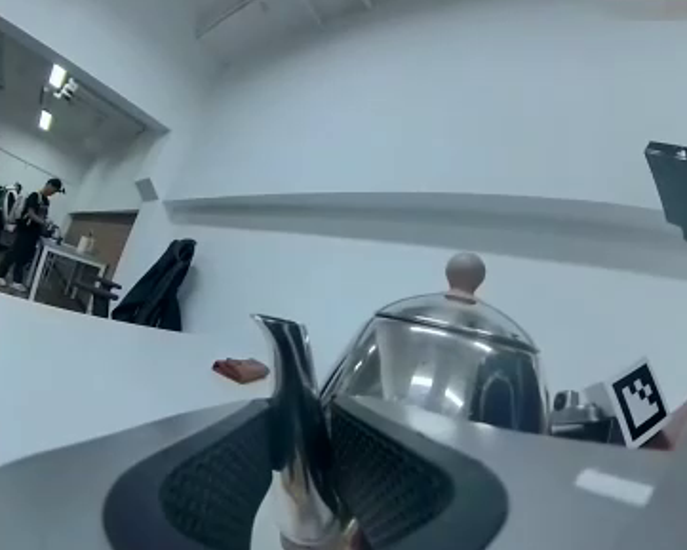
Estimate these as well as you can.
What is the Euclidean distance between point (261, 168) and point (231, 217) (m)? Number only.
0.44

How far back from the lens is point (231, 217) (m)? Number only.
1.80

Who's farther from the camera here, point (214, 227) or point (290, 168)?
point (214, 227)

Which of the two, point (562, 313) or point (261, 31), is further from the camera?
point (261, 31)

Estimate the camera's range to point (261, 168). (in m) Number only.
1.56

